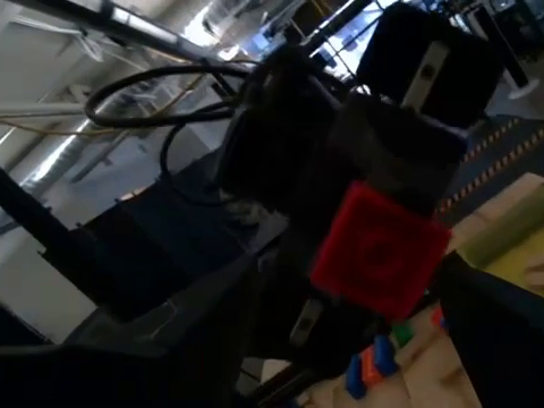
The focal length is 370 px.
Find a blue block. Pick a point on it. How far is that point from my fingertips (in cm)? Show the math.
Where the fingertips would meet: at (351, 268), depth ~ 10.9 cm
Blue block: at (384, 353), depth ~ 60.9 cm
Ahead = object depth - fingertip depth = 60.9 - 10.9 = 50.0 cm
Right of the fingertips ~ 10.3 cm
Down from the fingertips ~ 22.6 cm
Total distance = sqrt(ahead**2 + right**2 + down**2) = sqrt(50.0**2 + 10.3**2 + 22.6**2) = 55.8 cm
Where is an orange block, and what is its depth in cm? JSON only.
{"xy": [372, 375], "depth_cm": 60.1}
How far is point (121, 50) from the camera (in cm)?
350.9
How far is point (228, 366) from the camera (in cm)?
8.5
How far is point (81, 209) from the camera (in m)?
4.041
